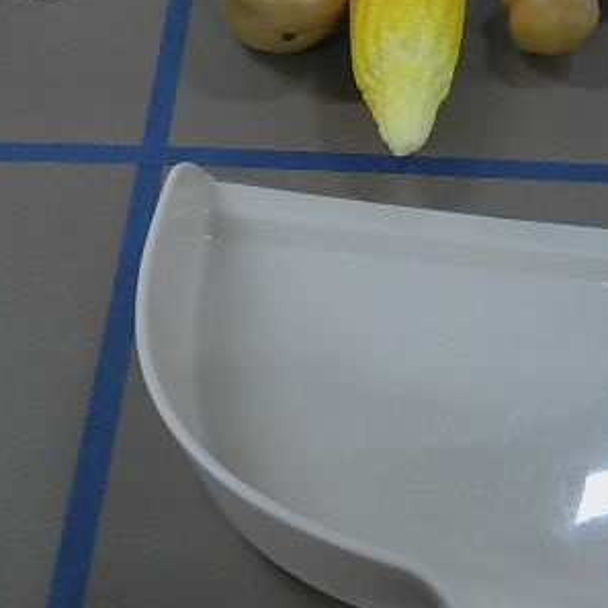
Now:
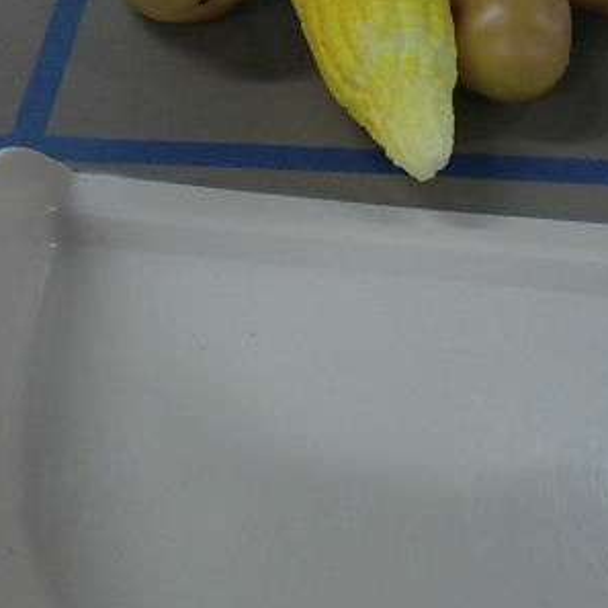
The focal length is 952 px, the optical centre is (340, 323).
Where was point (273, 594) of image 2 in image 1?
[388, 496]
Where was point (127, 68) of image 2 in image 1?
[233, 98]
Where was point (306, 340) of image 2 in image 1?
[397, 314]
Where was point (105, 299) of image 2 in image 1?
[238, 280]
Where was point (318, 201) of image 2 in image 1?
[397, 208]
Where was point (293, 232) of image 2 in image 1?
[382, 231]
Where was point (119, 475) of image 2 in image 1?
[264, 411]
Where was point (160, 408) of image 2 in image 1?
[290, 362]
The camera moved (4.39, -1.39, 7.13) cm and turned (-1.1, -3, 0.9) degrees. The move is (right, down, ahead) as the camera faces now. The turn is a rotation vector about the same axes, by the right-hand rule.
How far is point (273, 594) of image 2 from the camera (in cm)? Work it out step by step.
Match in image 1: (388, 496)
Lens distortion: small
With the camera's turn undone = (388, 496) rotated by (1.1, 3, -0.9) degrees = (440, 477)
Shift in x = 440 - 273 = 167 px
Pixels from centre = 440 - 340 = 100 px
Depth = (focal length × move right - pixels from centre × move ahead) / shift = (952 × 4.39 - 100 × 7.13) / 167 = (4179.28 - 713) / 167 = 3466.28 / 167 = 20.8 cm
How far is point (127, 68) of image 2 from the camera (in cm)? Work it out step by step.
Match in image 1: (233, 98)
Lens distortion: small
With the camera's turn undone = (233, 98) rotated by (1.1, 3, -0.9) degrees = (279, 81)
Shift in x = 279 - 127 = 152 px
Pixels from centre = 279 - 340 = -61 px
Depth = (focal length × move right - pixels from centre × move ahead) / shift = (952 × 4.39 - (-61) × 7.13) / 152 = (4179.28 - (-434.93)) / 152 = 4614.21 / 152 = 30.4 cm
